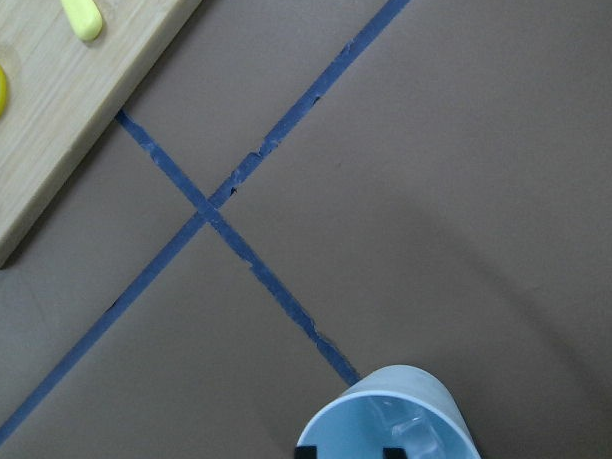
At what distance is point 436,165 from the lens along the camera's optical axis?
0.255 m

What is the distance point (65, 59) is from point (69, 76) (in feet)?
0.041

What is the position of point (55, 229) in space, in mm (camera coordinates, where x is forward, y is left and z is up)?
(333, 179, 0)

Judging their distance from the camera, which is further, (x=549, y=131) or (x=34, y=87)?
(x=34, y=87)

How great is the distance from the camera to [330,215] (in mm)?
272

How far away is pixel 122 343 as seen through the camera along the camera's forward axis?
0.314m

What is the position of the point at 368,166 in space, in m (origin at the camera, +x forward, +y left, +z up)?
(0.266, -0.036, 0.036)

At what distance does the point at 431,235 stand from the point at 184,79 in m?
0.186

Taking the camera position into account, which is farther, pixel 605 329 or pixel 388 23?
pixel 388 23

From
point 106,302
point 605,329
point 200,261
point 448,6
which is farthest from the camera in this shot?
point 106,302

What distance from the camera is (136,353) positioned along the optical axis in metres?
0.311

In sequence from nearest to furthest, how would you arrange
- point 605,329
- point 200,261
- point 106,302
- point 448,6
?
point 605,329 < point 448,6 < point 200,261 < point 106,302

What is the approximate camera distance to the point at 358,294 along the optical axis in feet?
0.874

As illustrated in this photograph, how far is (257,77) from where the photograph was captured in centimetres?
28.7

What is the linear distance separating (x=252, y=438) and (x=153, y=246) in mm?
137

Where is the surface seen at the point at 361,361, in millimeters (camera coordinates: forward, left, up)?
(265, -32, -76)

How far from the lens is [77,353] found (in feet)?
1.067

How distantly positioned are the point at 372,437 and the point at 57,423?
0.228 metres

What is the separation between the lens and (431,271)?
0.254 metres

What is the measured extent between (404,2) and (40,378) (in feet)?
1.147

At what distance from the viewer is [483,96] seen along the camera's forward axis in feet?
0.813

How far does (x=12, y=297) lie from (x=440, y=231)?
1.012 ft

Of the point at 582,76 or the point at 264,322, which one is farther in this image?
the point at 264,322
